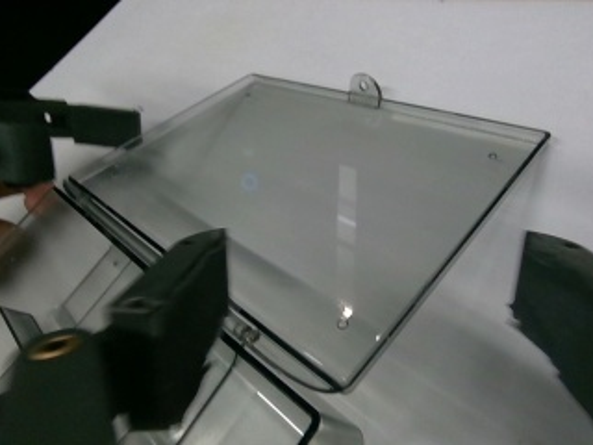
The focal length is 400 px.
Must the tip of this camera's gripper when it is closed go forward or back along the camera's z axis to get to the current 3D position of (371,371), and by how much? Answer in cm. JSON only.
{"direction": "forward", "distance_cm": 2.3}

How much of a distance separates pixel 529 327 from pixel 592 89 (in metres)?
0.117

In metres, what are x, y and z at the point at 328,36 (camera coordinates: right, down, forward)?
(0.021, -0.118, 0.253)

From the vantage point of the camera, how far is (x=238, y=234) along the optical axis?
0.197 meters

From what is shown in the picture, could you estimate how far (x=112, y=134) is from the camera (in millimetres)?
254

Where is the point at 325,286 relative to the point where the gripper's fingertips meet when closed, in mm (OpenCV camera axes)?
(-7, 19, 48)

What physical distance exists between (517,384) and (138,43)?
0.412 metres

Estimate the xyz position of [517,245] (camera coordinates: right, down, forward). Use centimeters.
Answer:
(7.6, 0.8, 13.2)

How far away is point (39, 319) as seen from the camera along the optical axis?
0.761 feet

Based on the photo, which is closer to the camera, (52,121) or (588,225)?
(588,225)

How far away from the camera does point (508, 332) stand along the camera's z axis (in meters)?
0.120

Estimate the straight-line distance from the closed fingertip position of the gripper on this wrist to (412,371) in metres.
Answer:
0.049

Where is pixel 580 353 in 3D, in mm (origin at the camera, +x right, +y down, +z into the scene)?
(52, 24, 69)

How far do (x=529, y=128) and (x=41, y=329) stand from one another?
256 millimetres

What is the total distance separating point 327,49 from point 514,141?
0.137 m

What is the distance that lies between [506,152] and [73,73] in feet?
1.412

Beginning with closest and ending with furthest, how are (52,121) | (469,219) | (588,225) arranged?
1. (588,225)
2. (469,219)
3. (52,121)

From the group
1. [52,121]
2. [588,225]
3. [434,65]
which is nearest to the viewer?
[588,225]

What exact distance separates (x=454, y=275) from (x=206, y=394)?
104 millimetres

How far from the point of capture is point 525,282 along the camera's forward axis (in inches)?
3.43

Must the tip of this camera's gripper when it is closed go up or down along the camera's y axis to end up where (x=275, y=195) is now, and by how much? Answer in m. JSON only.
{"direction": "up", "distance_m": 0.020}

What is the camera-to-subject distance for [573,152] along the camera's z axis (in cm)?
13.9

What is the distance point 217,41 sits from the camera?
0.318 metres

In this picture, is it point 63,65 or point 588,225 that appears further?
point 63,65

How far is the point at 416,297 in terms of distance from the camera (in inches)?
5.48

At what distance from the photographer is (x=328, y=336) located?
0.147 metres

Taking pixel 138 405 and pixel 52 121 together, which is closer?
pixel 138 405
